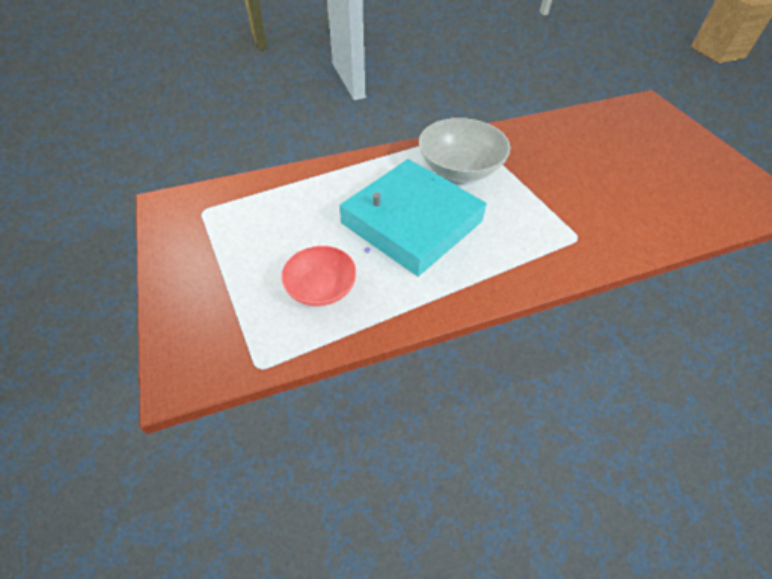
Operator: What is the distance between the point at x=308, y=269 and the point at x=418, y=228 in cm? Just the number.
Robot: 20.2
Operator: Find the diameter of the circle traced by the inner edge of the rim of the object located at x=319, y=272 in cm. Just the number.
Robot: 11.7
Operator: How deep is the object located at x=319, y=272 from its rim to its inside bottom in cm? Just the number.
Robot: 3.0
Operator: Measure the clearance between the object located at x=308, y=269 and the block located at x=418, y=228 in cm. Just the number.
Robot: 6.3
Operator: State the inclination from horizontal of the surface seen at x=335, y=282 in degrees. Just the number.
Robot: 3
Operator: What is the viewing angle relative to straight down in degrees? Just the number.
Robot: 38
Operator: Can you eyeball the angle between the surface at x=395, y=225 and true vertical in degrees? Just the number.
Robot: 90
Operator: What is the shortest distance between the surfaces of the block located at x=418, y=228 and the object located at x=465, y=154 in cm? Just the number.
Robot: 1.2
